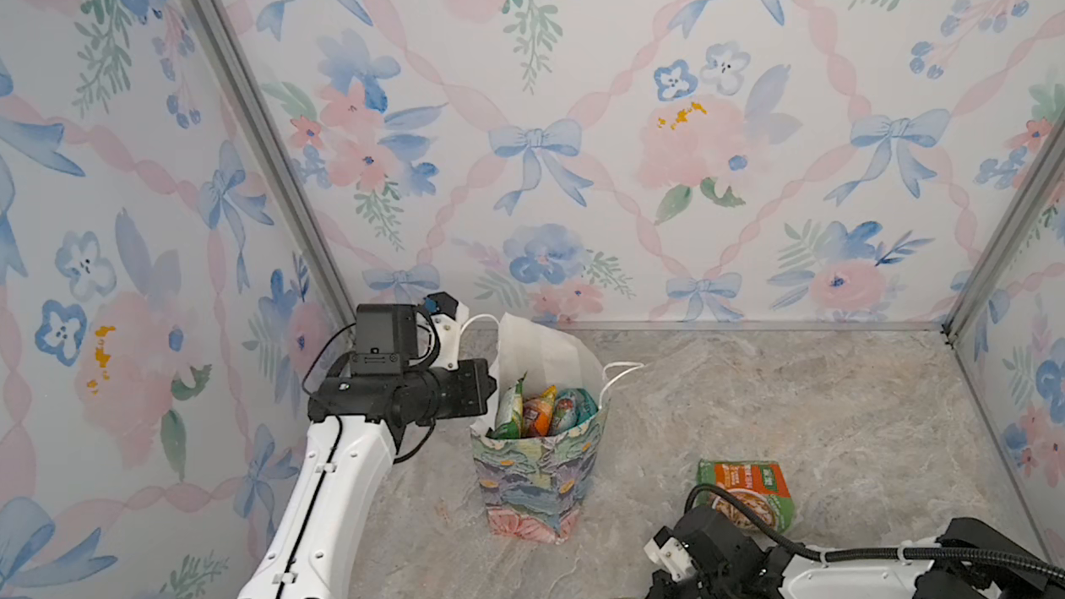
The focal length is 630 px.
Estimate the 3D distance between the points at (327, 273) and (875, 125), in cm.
95.0
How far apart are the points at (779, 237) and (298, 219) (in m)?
0.816
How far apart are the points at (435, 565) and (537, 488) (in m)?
0.226
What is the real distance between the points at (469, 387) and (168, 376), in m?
0.371
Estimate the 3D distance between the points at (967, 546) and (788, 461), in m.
0.536
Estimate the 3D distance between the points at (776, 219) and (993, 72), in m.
0.360
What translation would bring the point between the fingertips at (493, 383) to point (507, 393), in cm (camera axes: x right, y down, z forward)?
0.8, 1.3, 5.6
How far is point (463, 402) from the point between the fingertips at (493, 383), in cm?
10.5
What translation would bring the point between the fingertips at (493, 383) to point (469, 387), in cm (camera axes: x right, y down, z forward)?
-0.7, 0.6, -10.7
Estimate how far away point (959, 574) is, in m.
0.522
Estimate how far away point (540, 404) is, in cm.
90.4
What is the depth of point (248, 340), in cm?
93.5
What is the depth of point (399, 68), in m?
0.895
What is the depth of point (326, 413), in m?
0.551
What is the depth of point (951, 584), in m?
0.483
